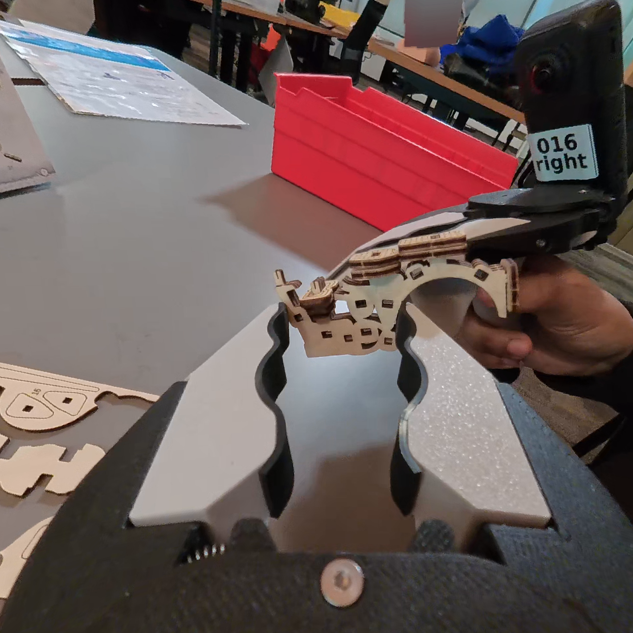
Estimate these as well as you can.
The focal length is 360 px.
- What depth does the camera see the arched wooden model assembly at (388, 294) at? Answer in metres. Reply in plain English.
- Its depth is about 0.134 m.
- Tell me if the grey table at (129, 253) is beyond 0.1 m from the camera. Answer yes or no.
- Yes.
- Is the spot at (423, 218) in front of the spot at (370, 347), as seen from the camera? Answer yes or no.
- No.
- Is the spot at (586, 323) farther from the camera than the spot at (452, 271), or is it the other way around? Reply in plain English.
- My answer is the spot at (586, 323).
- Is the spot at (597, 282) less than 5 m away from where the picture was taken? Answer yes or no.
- Yes.
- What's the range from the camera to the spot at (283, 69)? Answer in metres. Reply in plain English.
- That's 2.946 m.
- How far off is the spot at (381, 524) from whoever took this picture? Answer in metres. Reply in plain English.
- Depth: 0.176 m.
